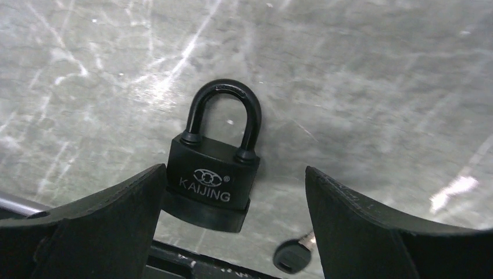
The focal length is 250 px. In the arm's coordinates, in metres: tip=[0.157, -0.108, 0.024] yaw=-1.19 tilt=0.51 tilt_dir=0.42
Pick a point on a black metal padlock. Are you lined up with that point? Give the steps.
Black metal padlock: pixel (213, 174)
Where the gripper would land: (235, 170)
Gap right in the picture ~ -0.012 m
Gap up in the picture ~ 0.004 m
Picture right, in the arm's axes = (cos(yaw), sin(yaw)) = (cos(-1.19), sin(-1.19)) = (0.372, -0.928)
Picture up, in the arm's axes = (-sin(yaw), cos(yaw)) = (0.928, 0.372)
Move = gap right * picture right + gap up * picture up = -0.012 * (0.372, -0.928) + 0.004 * (0.928, 0.372) = (-0.001, 0.013) m
Target = tip + move = (0.157, -0.108) + (-0.001, 0.013) = (0.156, -0.095) m
Distance to move = sqrt((-0.001)**2 + 0.013**2) = 0.013 m
Lined up (within 0.02 m)? 0.013 < 0.02, so yes
